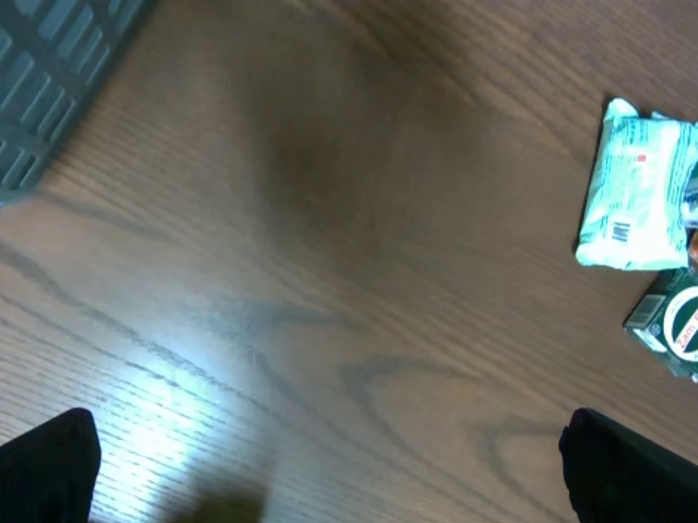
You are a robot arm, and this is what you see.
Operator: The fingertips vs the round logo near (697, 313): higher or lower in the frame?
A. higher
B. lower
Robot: B
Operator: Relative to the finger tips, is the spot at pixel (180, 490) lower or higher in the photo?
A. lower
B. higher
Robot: A
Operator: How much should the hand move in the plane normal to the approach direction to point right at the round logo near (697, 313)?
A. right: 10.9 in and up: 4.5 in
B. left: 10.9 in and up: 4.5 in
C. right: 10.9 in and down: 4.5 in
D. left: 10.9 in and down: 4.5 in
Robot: C
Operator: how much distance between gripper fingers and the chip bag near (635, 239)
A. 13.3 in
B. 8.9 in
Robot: A
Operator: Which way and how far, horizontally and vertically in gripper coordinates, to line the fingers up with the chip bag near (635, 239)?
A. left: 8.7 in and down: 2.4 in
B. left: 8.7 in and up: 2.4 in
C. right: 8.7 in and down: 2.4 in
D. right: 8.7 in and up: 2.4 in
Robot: C
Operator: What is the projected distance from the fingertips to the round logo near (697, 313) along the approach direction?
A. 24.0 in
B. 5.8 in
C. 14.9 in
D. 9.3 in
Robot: D
